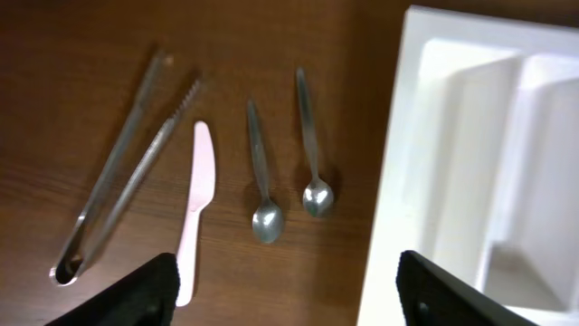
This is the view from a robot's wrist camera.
the pink knife near (202, 186) forward separation from fingertips along the approach axis (cm):
16.4
the spoon near (317, 199) camera distance (cm):
27.1
the pink knife near (202, 186) lateral position vs fingertips (cm; positive means right):
-8.1
